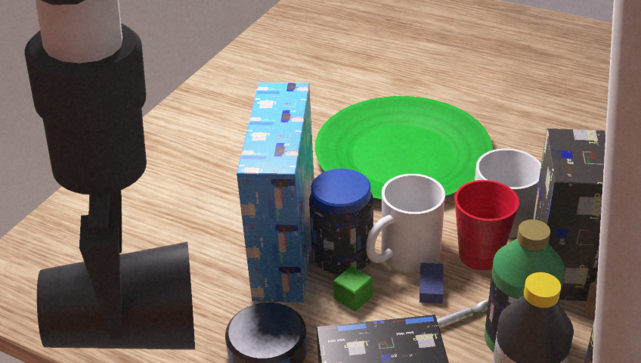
> Where along the depth axis is the block at (431,283), counting from the camera?
38.7 in
> how about pixel (26,6), is it farther than 300 in from the camera
No
> Need depth of the plate at (404,141) from the camera.
47.7 in
> Tell me if the box at (573,203) is nearer to the camera than 80 in.
Yes
> Compare the depth of pixel (46,332) and the cube at (353,288); which is closer to the camera?
Pixel (46,332)
> distance camera pixel (382,109)
49.6 in
> Can you tell me which is farther away, pixel (215,196) or pixel (147,73)?
Pixel (147,73)
> Pixel (571,258) to pixel (26,6), how far?
115.7 in
